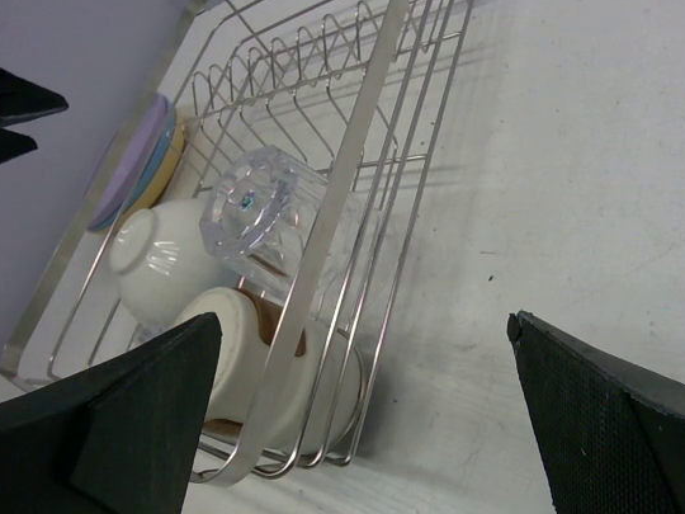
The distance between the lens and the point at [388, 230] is 35.1 centimeters.
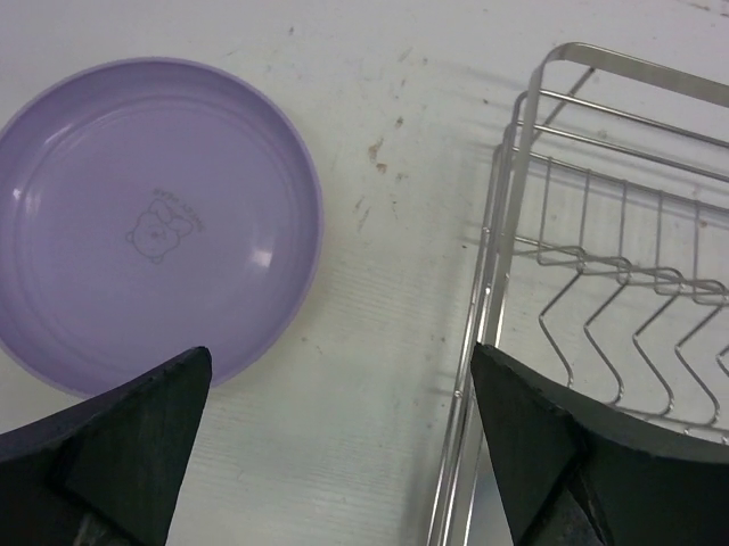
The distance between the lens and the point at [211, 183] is 27.4 centimeters.
